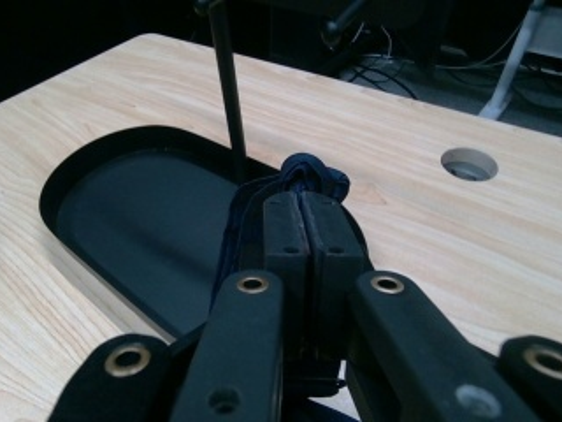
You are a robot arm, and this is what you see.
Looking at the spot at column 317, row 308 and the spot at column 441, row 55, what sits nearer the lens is the spot at column 317, row 308.
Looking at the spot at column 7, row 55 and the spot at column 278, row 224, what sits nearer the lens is the spot at column 278, row 224.
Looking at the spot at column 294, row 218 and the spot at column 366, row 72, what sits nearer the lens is the spot at column 294, row 218.
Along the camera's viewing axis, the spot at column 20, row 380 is 9.3 inches out.
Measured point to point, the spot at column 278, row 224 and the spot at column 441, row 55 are 81.8 inches apart.
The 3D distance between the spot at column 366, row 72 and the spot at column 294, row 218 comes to 72.9 inches.
